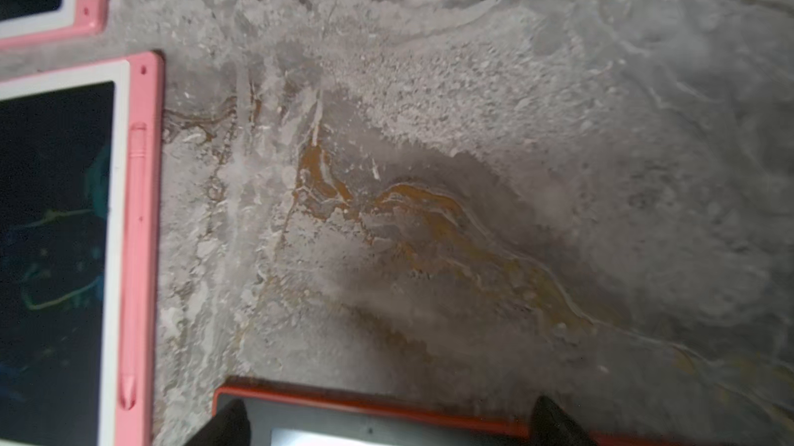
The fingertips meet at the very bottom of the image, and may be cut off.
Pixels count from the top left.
The forward offset of the pink-framed tablet at (46, 144) from the gripper's fingertips along the approach axis is 0.111 metres.
Lining my fingers up with the pink-framed tablet at (46, 144) takes a sideways move of 0.183 metres to the left.
In the wrist view, the vertical jog that puts the tool tip in line with the pink-framed tablet at (46, 144) is 0.048 metres up.
